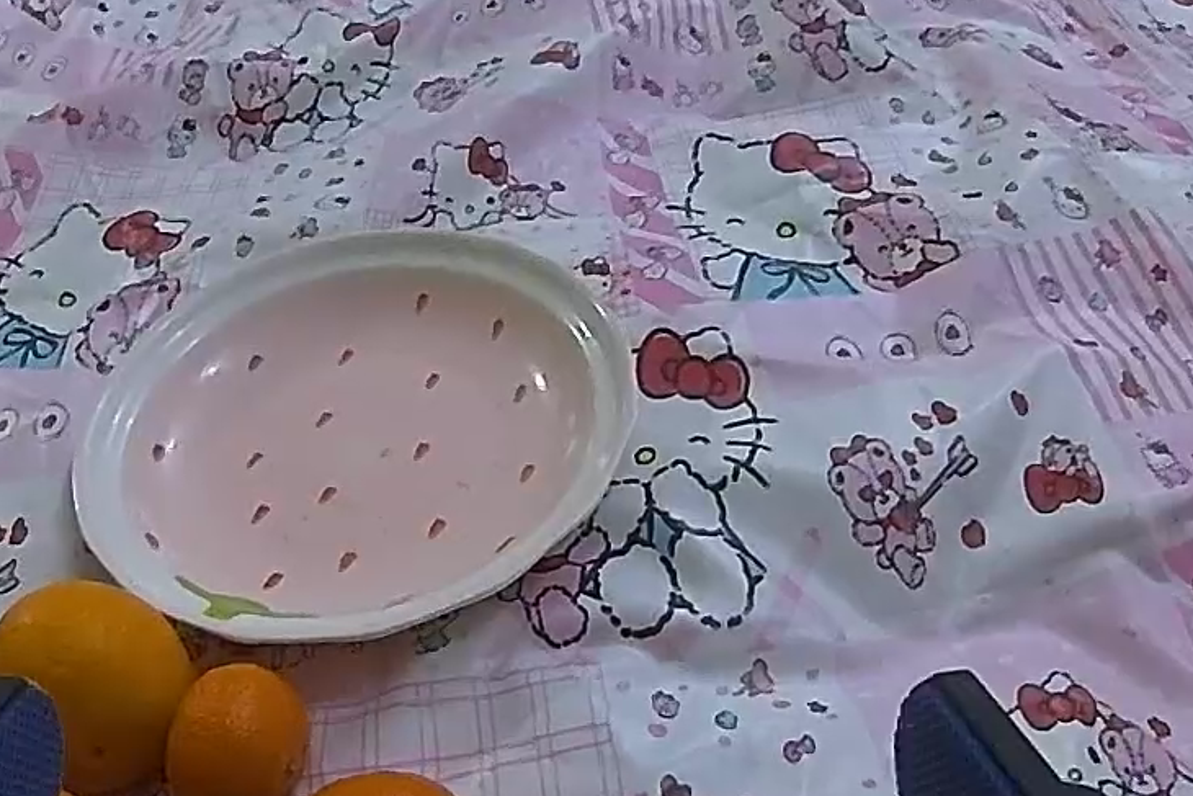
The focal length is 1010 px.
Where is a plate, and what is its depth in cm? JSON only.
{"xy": [361, 427], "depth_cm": 37.6}
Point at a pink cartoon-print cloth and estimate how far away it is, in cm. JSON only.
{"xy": [1089, 339], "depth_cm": 33.4}
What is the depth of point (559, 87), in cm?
50.3
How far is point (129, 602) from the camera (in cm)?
27.2
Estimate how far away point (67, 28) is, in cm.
60.1
